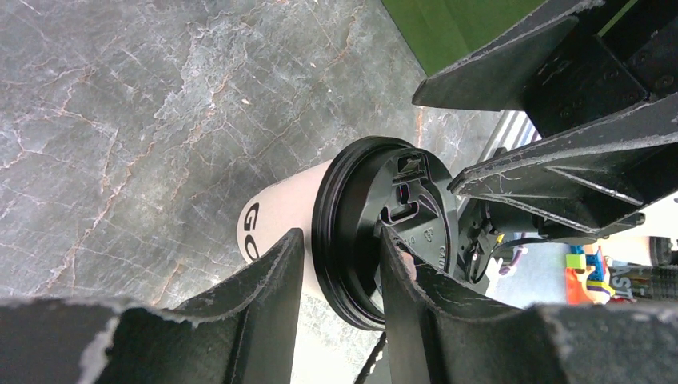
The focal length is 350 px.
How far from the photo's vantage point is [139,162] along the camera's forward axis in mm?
192

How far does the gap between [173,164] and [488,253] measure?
376 millimetres

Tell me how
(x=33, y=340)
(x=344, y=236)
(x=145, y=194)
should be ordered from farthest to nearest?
(x=145, y=194) > (x=344, y=236) > (x=33, y=340)

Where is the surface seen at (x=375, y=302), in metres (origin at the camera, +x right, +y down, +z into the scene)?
(0.012, 0.044, 0.139)

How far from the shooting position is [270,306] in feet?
0.263

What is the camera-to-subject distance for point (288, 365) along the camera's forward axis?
0.105 metres

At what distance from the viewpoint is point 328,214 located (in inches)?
5.37

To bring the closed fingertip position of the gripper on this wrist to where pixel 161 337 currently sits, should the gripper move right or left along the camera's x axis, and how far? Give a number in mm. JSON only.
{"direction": "left", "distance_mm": 19}

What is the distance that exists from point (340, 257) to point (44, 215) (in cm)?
14.6

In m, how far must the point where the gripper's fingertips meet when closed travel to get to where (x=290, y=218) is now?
0.026

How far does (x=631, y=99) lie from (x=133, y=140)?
25.0 cm

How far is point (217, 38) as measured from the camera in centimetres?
22.8

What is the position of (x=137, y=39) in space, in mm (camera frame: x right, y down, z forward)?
(-119, -88, 196)

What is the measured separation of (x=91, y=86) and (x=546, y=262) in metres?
0.652

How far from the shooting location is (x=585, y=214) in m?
0.161

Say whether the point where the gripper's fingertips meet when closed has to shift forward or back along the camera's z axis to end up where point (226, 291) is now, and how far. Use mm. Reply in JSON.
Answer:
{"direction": "back", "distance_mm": 67}

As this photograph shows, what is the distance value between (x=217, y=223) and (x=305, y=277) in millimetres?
100

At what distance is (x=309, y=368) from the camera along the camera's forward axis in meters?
0.255

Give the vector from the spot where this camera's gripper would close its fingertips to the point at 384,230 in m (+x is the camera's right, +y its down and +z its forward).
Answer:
(0.018, -0.004, -0.012)

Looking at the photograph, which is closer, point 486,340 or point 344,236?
point 486,340

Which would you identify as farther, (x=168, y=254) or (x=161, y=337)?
(x=168, y=254)

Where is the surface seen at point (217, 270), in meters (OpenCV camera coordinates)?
(-0.080, 0.048, 0.216)

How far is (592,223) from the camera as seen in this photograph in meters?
0.160

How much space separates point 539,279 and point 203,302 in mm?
607

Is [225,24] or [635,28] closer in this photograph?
[635,28]

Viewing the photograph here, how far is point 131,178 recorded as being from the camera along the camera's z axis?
0.619ft

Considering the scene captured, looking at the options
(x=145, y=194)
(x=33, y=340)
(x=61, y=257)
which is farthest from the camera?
(x=145, y=194)
